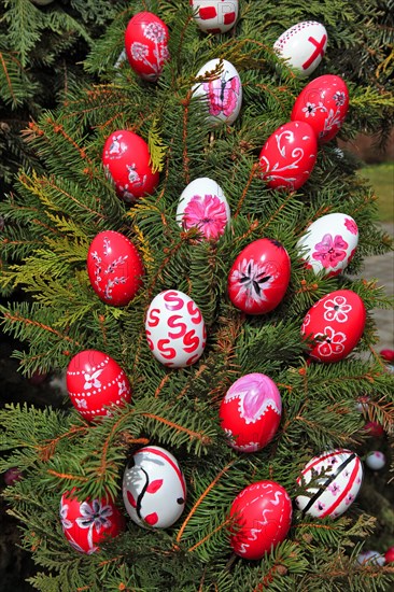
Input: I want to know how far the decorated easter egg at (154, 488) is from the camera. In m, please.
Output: About 0.610 meters
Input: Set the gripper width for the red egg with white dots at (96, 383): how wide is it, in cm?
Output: About 4.2 centimeters
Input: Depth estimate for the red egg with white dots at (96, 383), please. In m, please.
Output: About 0.639 meters
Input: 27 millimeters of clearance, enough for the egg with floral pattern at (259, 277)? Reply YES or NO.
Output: NO
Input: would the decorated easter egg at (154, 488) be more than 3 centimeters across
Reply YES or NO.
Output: YES
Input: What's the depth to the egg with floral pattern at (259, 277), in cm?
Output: About 64.0 centimeters
